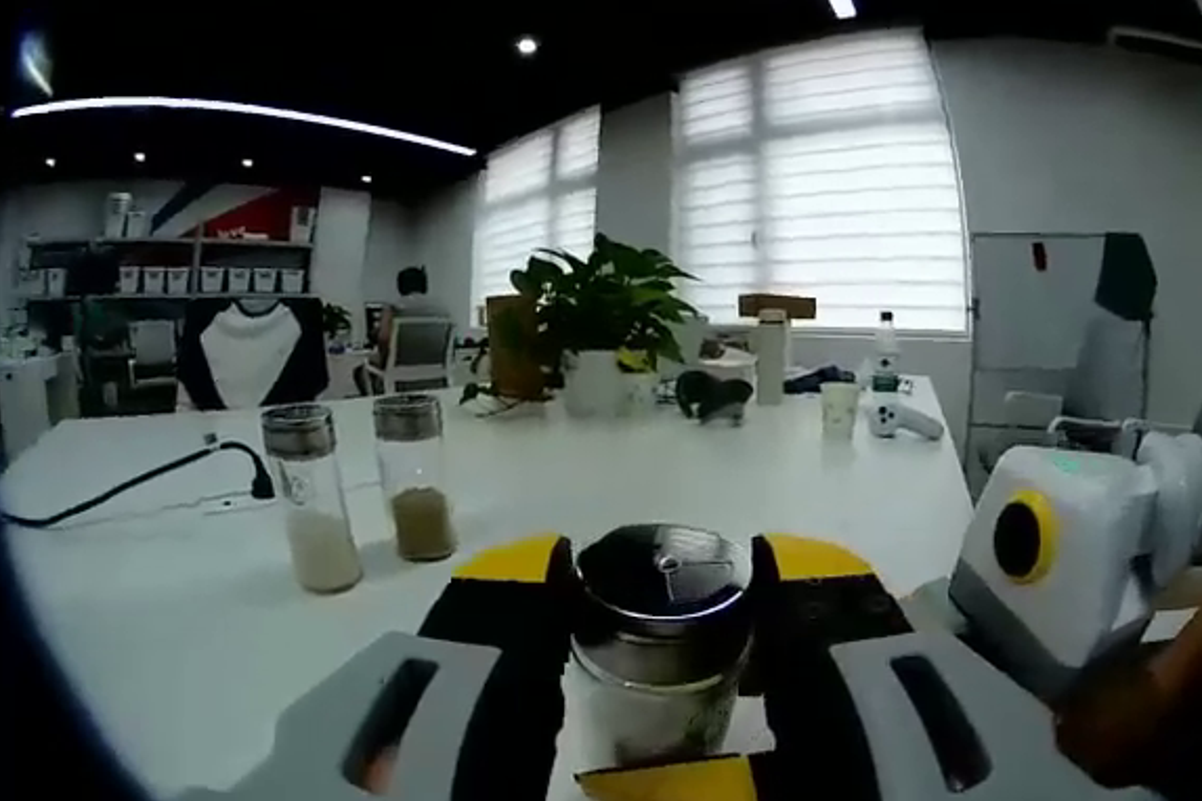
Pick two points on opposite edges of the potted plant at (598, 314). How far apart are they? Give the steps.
Actual span ~ 33.0 cm
Edges: (539, 363), (667, 258)
Span in the image = sqrt((667 - 539)**2 + (363 - 258)**2) = 166 px
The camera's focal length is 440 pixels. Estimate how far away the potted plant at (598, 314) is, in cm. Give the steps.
Distance from the camera = focal length * actual span / span in the image = 440 * 33.0 / 166 = 87.5 cm
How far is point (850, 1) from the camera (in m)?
1.51
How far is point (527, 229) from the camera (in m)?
3.49
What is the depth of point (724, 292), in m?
2.48
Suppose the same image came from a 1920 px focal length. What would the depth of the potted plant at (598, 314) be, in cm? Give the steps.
Distance from the camera = focal length * actual span / span in the image = 1920 * 33.0 / 166 = 381.7 cm
